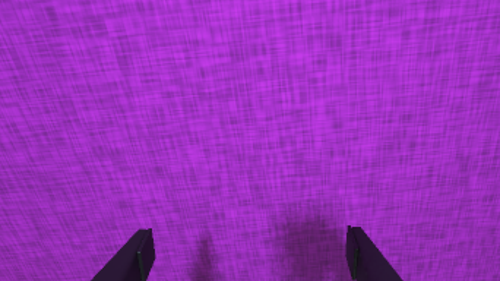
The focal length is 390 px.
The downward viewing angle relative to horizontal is 58°.
